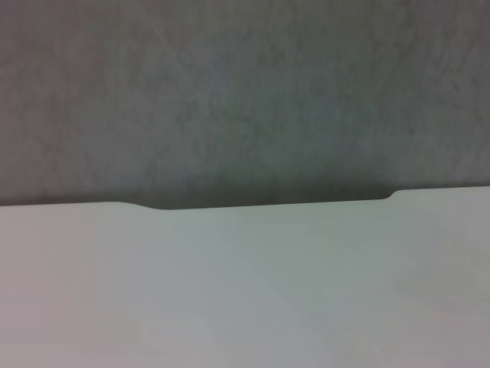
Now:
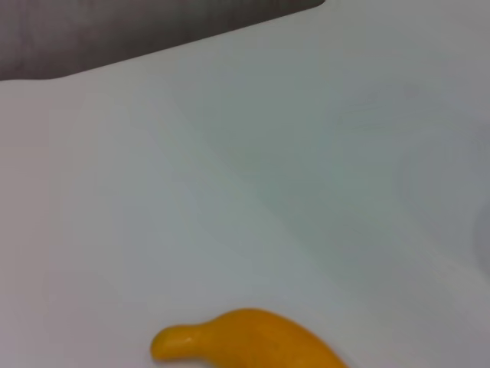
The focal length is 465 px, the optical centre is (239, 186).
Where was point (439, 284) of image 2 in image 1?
out of view
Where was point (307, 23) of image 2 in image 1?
[377, 209]
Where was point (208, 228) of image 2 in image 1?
out of view
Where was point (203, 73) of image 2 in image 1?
[288, 231]
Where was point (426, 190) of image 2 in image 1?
out of view
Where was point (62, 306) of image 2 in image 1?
out of view
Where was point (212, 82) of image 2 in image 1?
[296, 240]
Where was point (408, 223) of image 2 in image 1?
out of view
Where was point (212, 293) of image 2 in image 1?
out of view
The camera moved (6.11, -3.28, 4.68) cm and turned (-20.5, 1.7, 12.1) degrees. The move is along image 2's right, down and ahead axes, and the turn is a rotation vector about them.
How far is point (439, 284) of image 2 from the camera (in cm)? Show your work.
Same point in image 1: out of view, so can't triangulate
Depth by eye: about 28.7 cm
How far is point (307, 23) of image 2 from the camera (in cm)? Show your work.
Same point in image 1: (377, 209)
Lens distortion: small
Corrected for the turn = (377, 209) rotated by (20.5, -1.7, -12.1) degrees = (353, 9)
Parallax in x = 353 - 307 = 46 px
Pixels from centre = 353 - 239 = 114 px
Depth = (focal length * move right - pixels from centre * move ahead) / parallax = (465 * 6.11 - 114 * 4.68) / 46 = (2841.15 - 533.52) / 46 = 2307.63 / 46 = 50.2 cm
